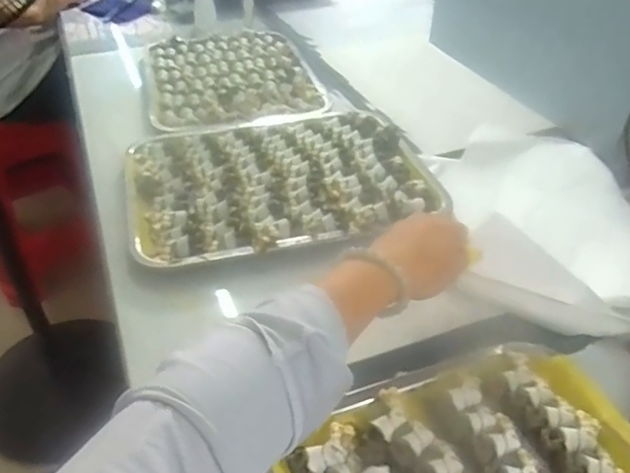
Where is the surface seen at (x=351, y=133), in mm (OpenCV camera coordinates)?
(48, -138, 736)

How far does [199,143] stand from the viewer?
2.291ft

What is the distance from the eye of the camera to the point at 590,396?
1.417 ft

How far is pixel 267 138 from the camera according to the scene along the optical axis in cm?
71.8

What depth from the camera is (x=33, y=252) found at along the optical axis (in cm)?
139.6

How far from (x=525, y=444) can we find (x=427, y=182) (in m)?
0.32

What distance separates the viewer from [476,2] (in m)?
0.88

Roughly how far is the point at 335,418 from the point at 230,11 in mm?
1003

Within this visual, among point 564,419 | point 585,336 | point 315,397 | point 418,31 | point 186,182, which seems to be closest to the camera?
point 315,397

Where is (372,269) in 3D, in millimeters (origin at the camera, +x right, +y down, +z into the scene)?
(40, 23, 387)

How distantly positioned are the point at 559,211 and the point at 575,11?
29.9cm

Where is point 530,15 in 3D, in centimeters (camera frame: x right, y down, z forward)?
(30.7, -31.4, 79.4)

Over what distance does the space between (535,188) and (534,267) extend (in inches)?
7.81

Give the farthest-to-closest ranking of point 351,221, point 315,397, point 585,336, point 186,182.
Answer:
1. point 186,182
2. point 351,221
3. point 585,336
4. point 315,397

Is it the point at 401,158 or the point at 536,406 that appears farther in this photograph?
the point at 401,158

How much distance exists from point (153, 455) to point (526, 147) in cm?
65.2

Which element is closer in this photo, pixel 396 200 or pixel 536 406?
pixel 536 406

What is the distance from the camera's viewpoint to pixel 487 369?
44.2cm

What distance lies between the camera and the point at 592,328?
1.622 feet

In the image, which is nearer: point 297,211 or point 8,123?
point 297,211

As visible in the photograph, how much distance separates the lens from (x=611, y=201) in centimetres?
63.3

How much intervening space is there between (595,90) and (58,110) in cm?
113.9

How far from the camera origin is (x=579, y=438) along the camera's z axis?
1.292 ft
